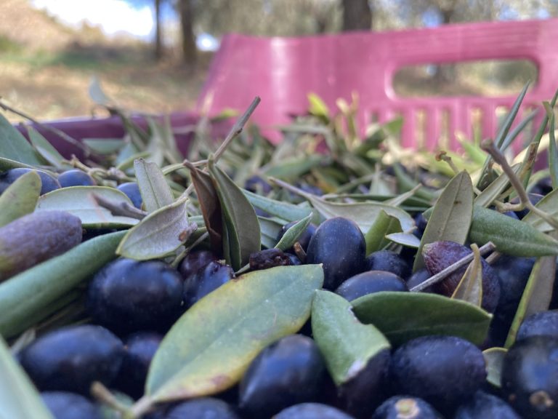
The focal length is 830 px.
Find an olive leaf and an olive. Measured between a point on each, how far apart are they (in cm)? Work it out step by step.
Olive leaf: pixel (231, 332), depth ≈ 17.6 cm
Olive: pixel (73, 358), depth ≈ 16.2 cm
Difference across the image ≈ 3.0 cm
Depth difference = 17.6 - 16.2 = 1.4 cm
Distance = sqrt(difference across the image^2 + depth difference^2) = sqrt(3.0^2 + 1.4^2) = 3.3 cm
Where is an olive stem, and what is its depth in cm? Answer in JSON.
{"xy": [452, 268], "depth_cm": 19.0}
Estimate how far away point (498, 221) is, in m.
0.204
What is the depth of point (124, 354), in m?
0.172
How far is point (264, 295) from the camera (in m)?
0.185
